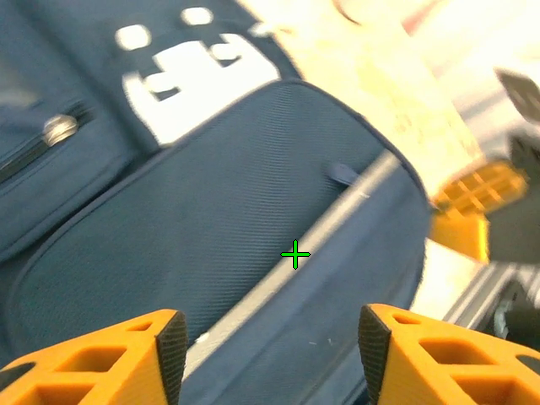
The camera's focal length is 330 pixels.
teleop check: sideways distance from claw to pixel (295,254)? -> 1.4 cm to the right.
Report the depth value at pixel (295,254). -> 20.6 cm.
